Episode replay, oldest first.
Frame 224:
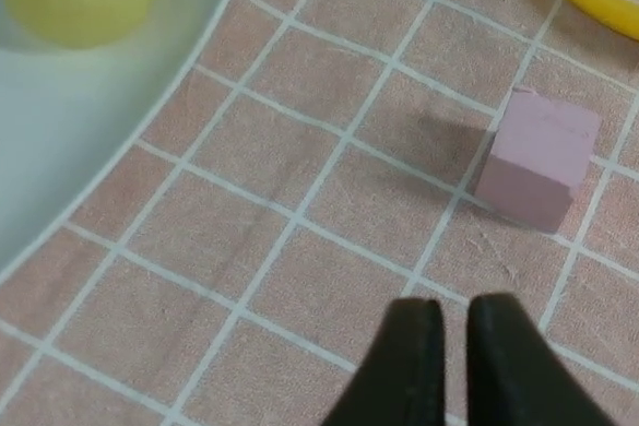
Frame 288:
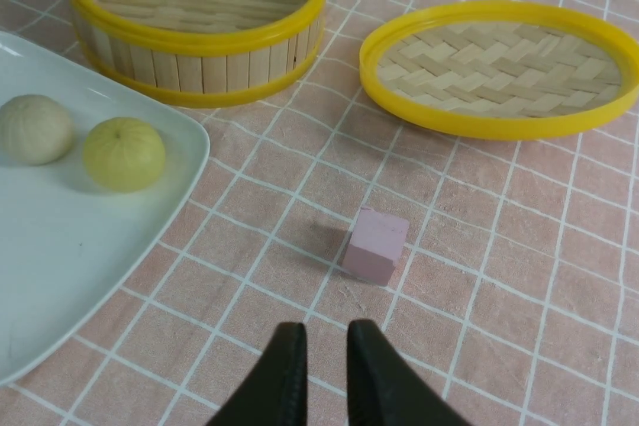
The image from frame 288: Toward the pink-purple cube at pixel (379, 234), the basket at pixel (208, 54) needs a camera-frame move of 0.123 m right, 0.137 m down and 0.055 m back.
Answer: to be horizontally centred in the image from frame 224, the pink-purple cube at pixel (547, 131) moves left.
